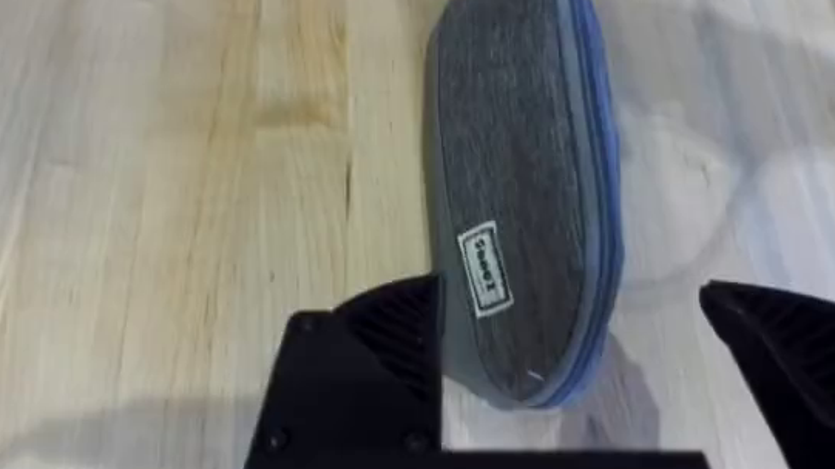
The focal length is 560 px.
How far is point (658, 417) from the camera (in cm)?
27.7
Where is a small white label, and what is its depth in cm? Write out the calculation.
Position in the image: (479, 241)
Edge pixels: (475, 227), (495, 313)
Span in the image = √((495 − 475)² + (313 − 227)²) = 88 px
True span ≈ 3.9 cm
Depth = focal length × true span / span in the image = 560 × 3.9 / 88 = 24.8 cm
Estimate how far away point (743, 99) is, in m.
0.367
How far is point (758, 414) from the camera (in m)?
0.289
